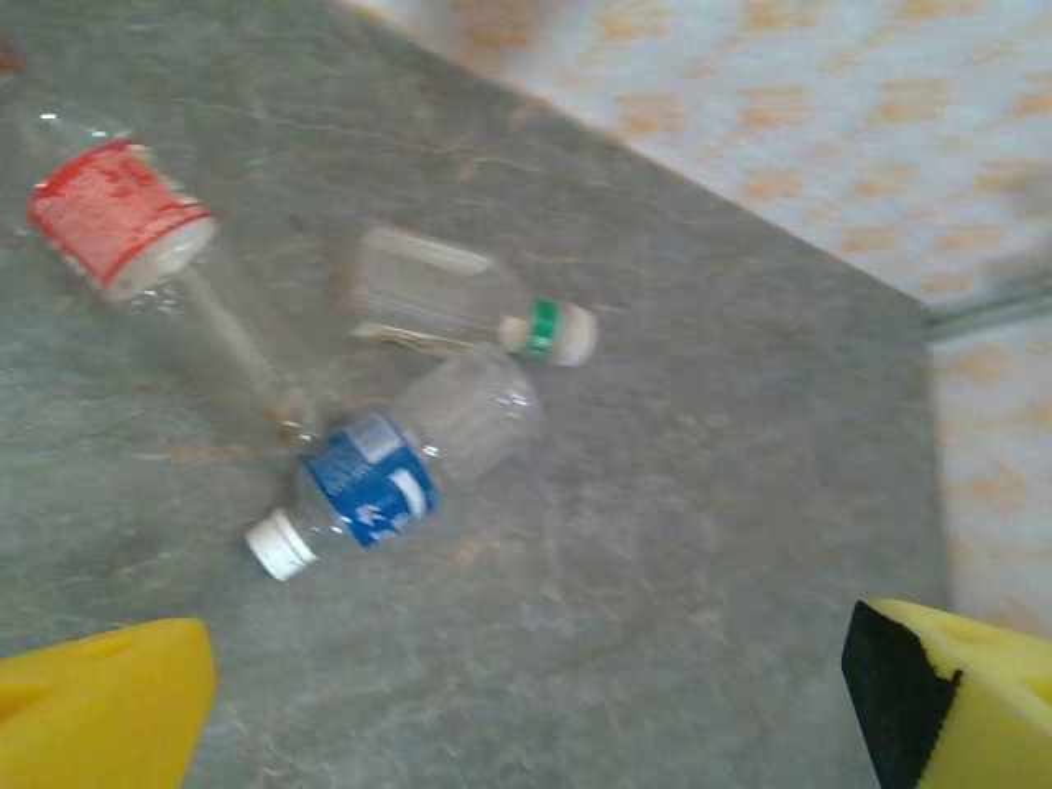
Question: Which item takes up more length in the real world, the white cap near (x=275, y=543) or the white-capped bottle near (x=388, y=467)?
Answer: white-capped bottle

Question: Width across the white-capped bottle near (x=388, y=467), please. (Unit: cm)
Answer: 6.1

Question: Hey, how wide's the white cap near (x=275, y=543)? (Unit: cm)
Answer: 2.0

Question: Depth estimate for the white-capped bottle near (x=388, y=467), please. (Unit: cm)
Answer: 31.4

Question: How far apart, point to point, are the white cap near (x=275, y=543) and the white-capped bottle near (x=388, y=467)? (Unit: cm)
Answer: 6.6

